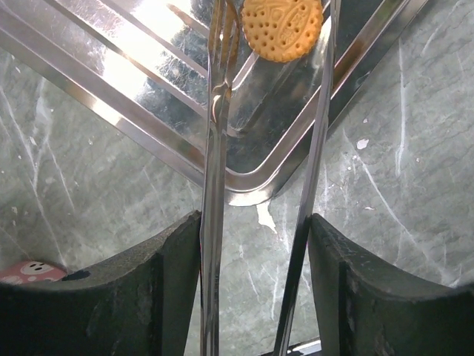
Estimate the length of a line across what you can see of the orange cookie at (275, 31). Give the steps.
True size ≈ 4.6 cm
Endpoints: (244, 31), (320, 31)
Size in pixels = 320 − 244 = 76 px
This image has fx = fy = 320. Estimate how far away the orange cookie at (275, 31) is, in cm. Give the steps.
Depth = focal length × true size / size in pixels = 320 × 4.6 / 76 = 19.4 cm
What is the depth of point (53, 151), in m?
0.247
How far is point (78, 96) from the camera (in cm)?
22.0
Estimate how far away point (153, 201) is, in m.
0.248
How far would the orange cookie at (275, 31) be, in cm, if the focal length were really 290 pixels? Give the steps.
Depth = focal length × true size / size in pixels = 290 × 4.6 / 76 = 17.6 cm
